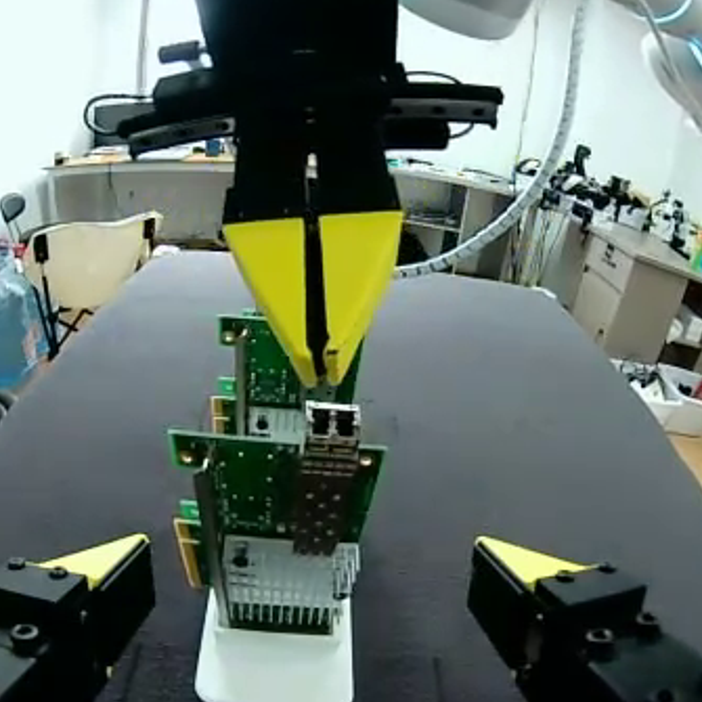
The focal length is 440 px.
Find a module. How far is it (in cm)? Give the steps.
Pixel: (281, 468)
Opposite edges: (171, 453), (369, 499)
Span in the image = sqrt((369 - 171)^2 + (499 - 453)^2) = 203 px
True span: about 6.4 cm
Depth = focal length * true span / span in the image = 440 * 6.4 / 203 = 13.9 cm
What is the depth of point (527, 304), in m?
0.644
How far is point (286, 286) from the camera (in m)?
0.115
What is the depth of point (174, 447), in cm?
12.9
